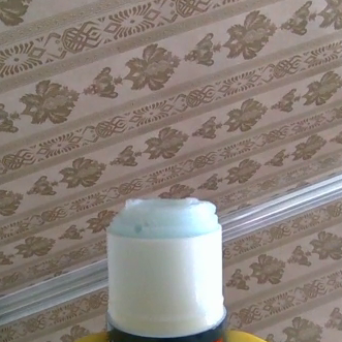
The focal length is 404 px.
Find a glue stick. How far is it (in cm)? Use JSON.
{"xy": [165, 271], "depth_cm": 7.3}
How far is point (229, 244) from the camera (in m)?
0.858
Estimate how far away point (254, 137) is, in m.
0.689
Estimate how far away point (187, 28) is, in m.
0.485
